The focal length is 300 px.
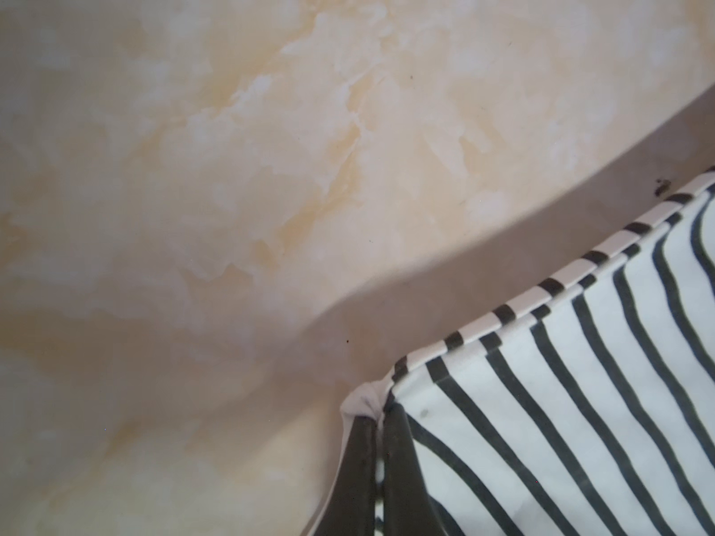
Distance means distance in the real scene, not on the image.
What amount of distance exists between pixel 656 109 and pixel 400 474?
0.16 metres

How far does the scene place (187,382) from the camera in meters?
0.12

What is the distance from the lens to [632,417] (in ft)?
0.38

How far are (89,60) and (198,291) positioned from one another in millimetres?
80

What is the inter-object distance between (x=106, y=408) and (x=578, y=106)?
0.681ft

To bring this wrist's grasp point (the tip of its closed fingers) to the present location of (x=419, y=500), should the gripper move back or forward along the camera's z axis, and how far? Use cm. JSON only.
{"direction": "back", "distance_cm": 3.5}

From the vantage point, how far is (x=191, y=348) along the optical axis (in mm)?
115

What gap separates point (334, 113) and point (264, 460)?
0.413ft

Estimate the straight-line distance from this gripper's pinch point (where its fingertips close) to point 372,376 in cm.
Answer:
2.5

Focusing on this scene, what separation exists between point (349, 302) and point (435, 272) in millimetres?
35

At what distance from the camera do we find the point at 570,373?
11.2 centimetres

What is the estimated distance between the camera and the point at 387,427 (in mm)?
83

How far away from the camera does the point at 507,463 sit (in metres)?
0.12

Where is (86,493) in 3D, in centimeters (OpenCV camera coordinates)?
(-9.9, 7.7, 11.9)

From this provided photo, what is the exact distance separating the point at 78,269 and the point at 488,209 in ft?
0.49

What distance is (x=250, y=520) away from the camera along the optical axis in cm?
12.3

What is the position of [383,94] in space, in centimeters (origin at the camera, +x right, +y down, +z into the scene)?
(1.0, -6.0, 10.8)

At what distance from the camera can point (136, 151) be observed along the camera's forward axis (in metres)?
0.11

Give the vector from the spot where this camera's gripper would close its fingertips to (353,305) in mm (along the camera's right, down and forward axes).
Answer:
(-6, -35, 20)

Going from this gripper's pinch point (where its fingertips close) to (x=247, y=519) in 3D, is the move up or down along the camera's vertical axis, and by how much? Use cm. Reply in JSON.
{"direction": "down", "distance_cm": 4.4}

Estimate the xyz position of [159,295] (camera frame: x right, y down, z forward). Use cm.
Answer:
(-7.1, 0.9, 11.2)

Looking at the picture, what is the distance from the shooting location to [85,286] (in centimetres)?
11.1
